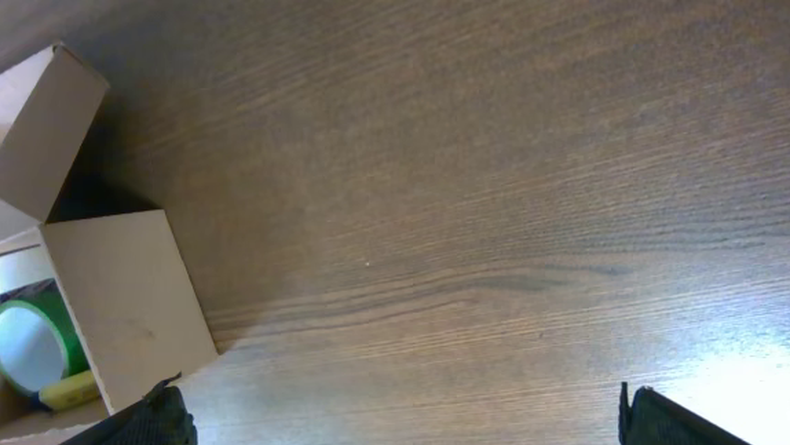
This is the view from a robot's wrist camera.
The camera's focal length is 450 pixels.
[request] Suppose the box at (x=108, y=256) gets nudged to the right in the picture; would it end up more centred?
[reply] yes
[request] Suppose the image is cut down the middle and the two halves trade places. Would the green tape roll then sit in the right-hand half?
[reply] yes
